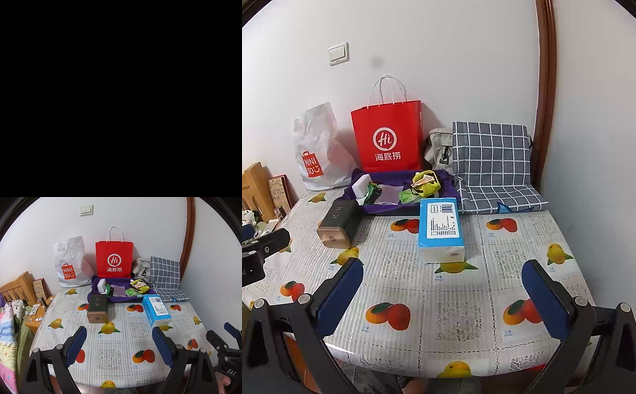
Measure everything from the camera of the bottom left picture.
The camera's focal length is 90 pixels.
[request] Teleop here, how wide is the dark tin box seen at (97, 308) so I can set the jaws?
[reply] Approximately 7.7 cm.
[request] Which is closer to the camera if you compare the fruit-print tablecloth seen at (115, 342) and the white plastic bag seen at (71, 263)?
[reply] The fruit-print tablecloth is closer to the camera.
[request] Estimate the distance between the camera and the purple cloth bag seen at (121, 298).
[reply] Approximately 45.1 cm.
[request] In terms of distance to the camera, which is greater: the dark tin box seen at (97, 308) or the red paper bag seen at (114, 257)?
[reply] The red paper bag is further away.
